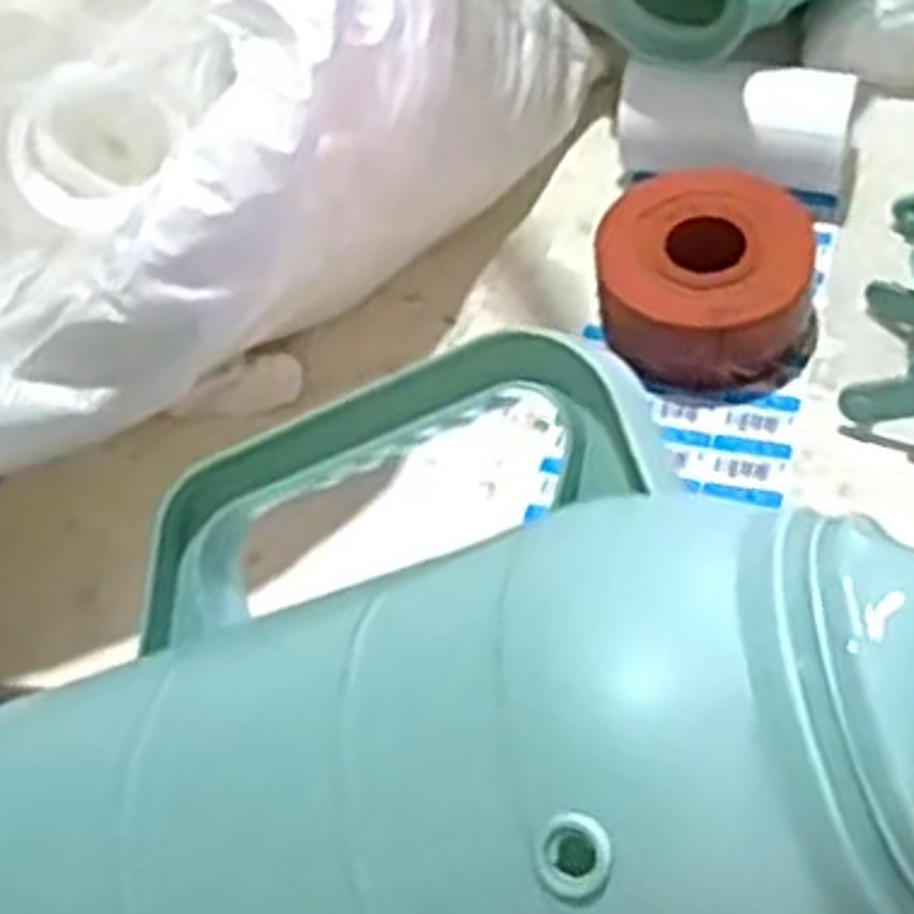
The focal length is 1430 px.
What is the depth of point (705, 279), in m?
0.633
